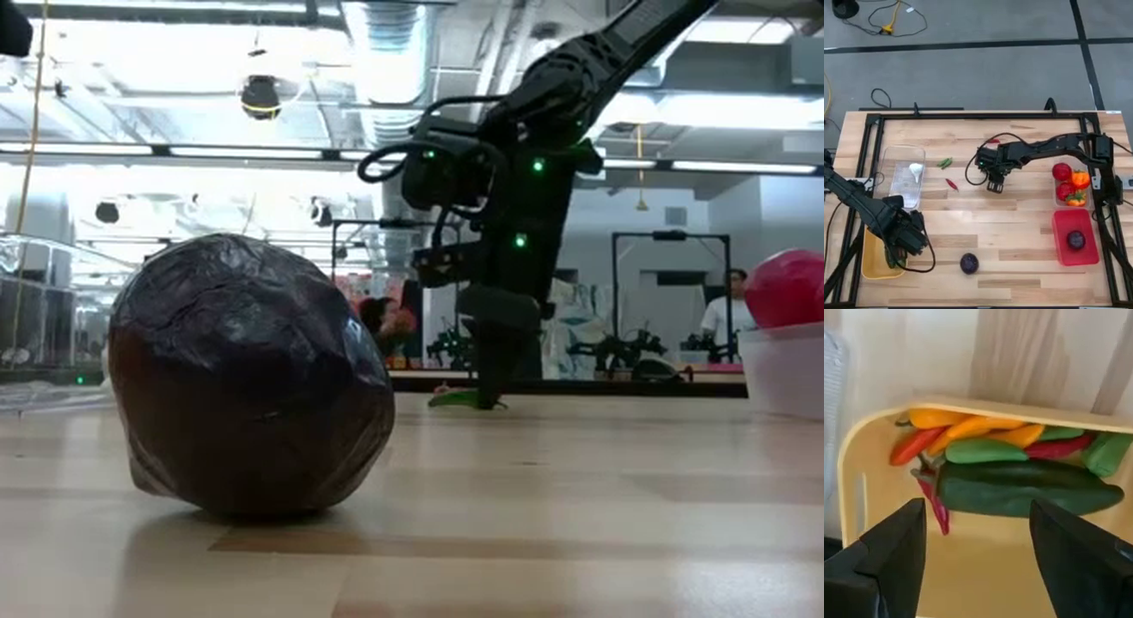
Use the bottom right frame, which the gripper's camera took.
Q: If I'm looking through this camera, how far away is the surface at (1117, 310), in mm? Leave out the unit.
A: 201
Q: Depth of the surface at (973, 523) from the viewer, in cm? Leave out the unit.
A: 27.0
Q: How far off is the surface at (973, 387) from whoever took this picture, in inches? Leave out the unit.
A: 8.8
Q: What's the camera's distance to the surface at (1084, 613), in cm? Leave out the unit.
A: 7.6
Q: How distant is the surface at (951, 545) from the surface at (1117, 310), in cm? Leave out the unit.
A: 20.4
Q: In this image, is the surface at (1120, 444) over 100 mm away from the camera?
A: yes
